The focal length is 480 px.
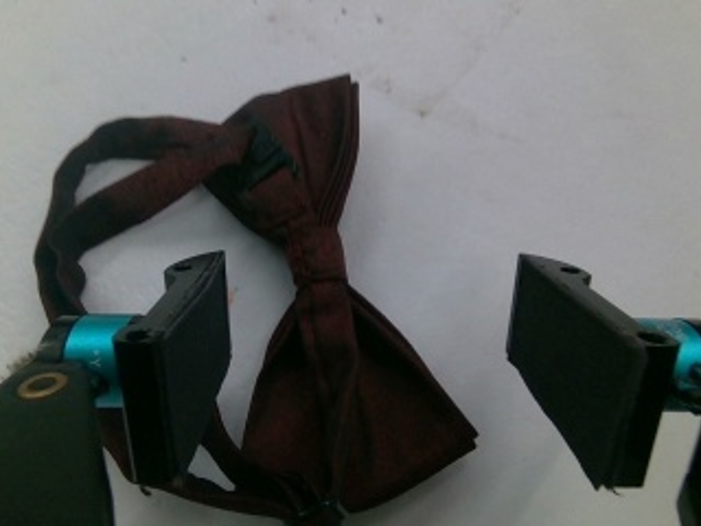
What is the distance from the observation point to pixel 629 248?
0.495 ft

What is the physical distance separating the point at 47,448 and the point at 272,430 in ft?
0.195

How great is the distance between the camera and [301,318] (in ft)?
0.374

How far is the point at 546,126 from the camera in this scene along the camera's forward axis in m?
0.166

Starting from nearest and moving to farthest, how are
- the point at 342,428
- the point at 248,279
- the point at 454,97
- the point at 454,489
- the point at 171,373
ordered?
the point at 171,373, the point at 342,428, the point at 454,489, the point at 248,279, the point at 454,97

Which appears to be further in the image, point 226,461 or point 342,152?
point 342,152

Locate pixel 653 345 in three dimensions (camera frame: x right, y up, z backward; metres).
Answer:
(0.043, -0.012, -0.069)

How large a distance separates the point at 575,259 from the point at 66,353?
0.137m

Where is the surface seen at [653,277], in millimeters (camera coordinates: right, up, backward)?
(91, -4, -148)

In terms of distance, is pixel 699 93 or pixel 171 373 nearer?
pixel 171 373

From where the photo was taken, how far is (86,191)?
0.497ft

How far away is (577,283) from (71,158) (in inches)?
6.09

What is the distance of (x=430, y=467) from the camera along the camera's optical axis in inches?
4.05

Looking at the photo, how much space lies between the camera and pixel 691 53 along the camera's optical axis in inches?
7.07

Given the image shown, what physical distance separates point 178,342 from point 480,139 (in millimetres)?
127

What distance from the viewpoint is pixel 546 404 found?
9.2 cm

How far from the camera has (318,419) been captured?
0.107 meters
